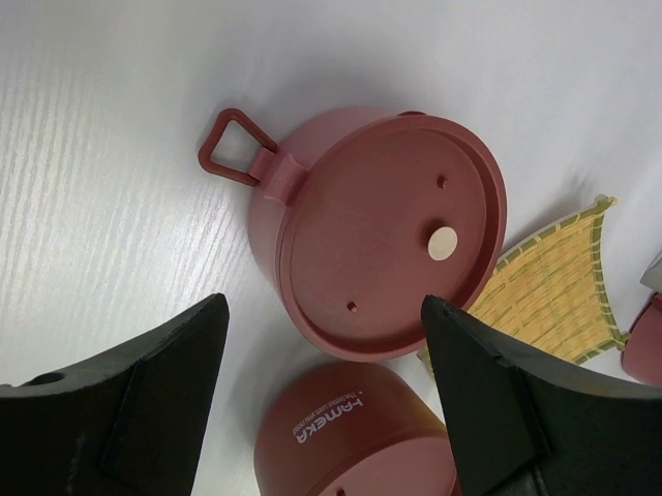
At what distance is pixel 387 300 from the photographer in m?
0.24

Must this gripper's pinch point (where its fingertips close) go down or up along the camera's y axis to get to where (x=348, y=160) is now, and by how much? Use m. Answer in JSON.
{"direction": "up", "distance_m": 0.065}

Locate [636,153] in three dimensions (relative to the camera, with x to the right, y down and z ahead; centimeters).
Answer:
(29.1, -9.4, 38.2)

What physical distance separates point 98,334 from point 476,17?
0.32 m

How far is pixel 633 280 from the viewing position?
0.47 m

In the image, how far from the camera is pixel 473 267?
0.26 metres

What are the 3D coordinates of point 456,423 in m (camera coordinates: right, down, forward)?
(0.035, 0.048, 0.112)

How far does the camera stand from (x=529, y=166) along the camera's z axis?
332mm

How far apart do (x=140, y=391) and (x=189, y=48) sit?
188 mm

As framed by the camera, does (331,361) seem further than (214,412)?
Yes

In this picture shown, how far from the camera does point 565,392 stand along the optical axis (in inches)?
2.42

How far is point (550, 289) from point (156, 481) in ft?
1.32

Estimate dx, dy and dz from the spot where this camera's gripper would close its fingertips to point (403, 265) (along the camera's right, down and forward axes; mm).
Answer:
(44, -12, 88)

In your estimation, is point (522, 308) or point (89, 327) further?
point (522, 308)

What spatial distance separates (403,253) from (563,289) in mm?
260

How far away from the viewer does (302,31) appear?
0.23 meters

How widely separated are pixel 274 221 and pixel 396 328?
0.10 m

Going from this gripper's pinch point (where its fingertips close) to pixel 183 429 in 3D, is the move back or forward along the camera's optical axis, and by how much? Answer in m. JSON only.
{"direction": "back", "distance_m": 0.047}

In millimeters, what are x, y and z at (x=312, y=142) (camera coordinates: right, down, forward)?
(-11, -59, 216)

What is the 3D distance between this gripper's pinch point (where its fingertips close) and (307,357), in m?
0.18

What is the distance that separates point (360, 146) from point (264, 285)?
123 millimetres

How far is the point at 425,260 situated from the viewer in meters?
0.24

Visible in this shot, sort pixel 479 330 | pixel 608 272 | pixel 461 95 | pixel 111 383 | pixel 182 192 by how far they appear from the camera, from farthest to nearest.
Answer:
pixel 608 272, pixel 461 95, pixel 182 192, pixel 479 330, pixel 111 383

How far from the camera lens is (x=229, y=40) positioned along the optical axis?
0.699 feet

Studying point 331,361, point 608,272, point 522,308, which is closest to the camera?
point 331,361

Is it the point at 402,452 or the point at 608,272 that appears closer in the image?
the point at 402,452

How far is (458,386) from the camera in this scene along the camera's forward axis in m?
0.11
